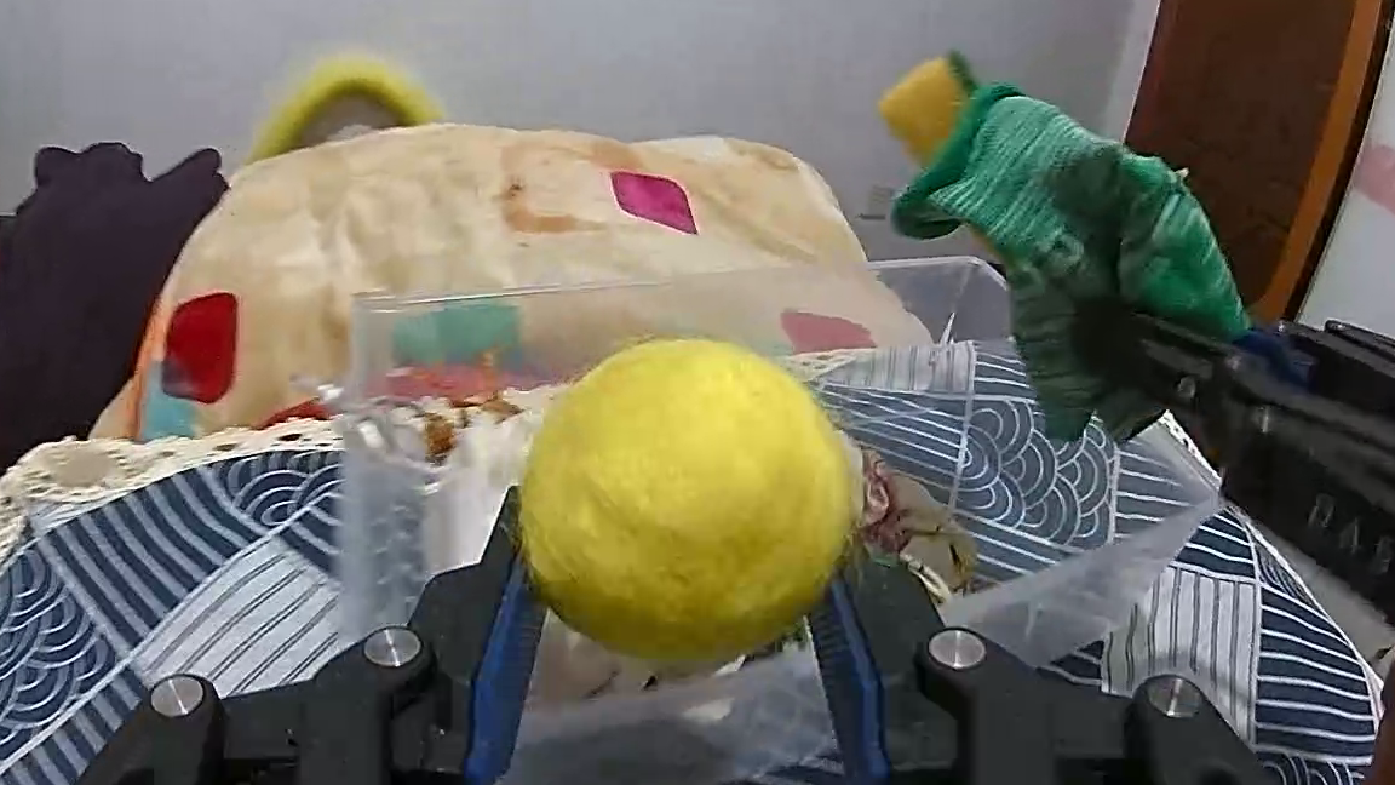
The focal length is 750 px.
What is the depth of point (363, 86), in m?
1.302
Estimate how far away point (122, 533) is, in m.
0.216
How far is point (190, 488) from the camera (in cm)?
24.3
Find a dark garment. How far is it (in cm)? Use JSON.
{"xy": [87, 251], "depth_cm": 50.8}
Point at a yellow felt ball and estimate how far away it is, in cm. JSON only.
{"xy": [687, 486], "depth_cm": 9.1}
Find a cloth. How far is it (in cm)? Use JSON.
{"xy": [1084, 217], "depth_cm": 16.0}
